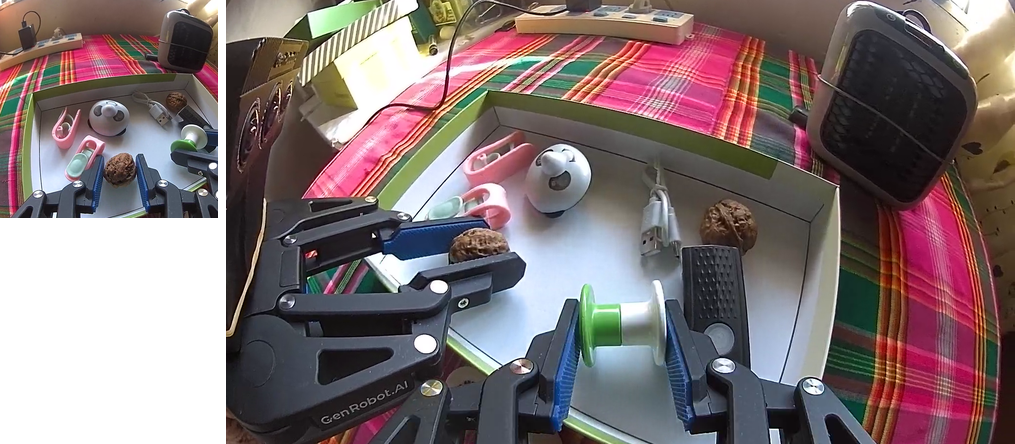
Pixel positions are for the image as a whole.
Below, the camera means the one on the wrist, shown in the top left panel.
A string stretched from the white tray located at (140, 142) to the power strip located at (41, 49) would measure 32.4 centimeters.
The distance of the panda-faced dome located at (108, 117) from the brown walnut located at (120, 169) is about 6.1 centimeters.
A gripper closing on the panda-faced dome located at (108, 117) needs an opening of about 4.5 centimeters.
